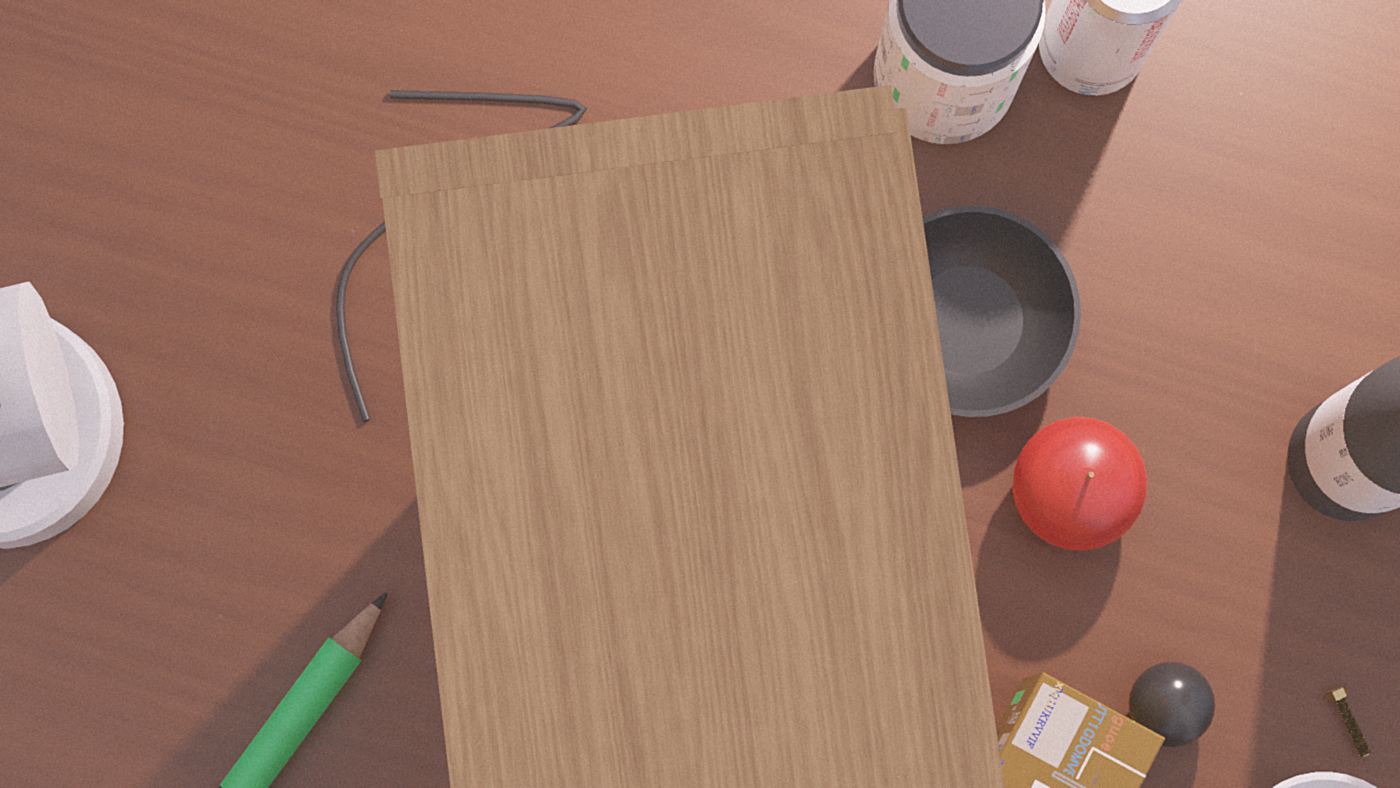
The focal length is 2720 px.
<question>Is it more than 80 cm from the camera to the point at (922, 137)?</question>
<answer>Yes.</answer>
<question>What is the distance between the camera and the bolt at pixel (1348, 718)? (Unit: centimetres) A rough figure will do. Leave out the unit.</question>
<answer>128</answer>
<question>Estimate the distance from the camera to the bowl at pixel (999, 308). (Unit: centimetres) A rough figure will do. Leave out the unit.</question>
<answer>131</answer>
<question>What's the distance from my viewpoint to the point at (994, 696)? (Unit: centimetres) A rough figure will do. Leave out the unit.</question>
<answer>129</answer>
